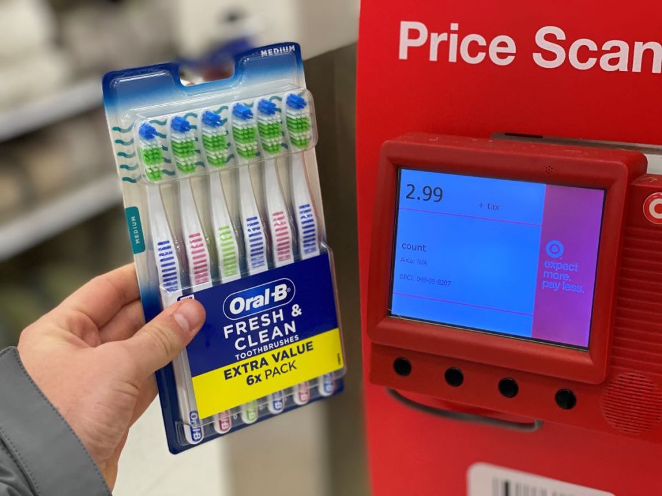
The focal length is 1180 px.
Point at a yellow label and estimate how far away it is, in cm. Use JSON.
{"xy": [268, 372], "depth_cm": 68.4}
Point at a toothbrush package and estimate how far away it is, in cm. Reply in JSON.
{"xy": [229, 238], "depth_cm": 66.6}
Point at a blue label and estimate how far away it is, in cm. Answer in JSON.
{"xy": [264, 312], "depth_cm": 67.6}
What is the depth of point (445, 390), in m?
0.64
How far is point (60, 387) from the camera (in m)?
0.63
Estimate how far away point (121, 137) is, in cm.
64.3
